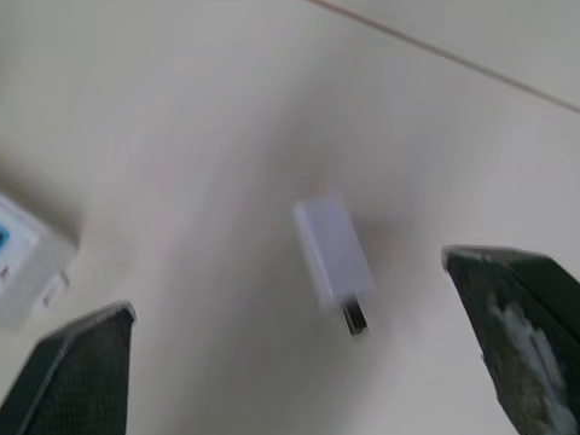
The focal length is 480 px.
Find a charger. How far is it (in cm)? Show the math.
Location: (332, 261)
Edges: (315, 197), (360, 332)
Apparent span = sqrt((360 - 315)**2 + (332 - 197)**2) = 142 px
Actual span ~ 6.9 cm
Distance = focal length * actual span / apparent span = 480 * 6.9 / 142 = 23.3 cm
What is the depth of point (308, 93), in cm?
25.7
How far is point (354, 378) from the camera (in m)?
0.21
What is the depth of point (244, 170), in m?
0.24
